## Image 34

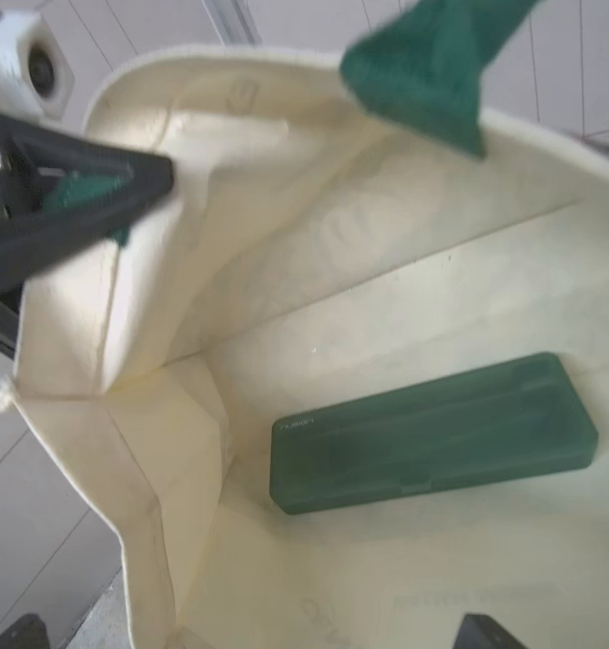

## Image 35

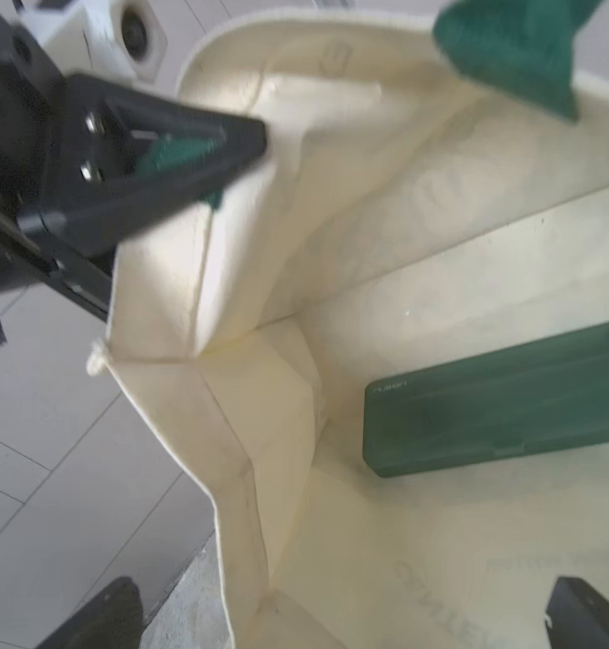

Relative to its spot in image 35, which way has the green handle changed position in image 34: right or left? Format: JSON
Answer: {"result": "left"}
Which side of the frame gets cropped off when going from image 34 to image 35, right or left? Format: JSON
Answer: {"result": "right"}
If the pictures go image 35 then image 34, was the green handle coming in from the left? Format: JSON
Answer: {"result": "no"}
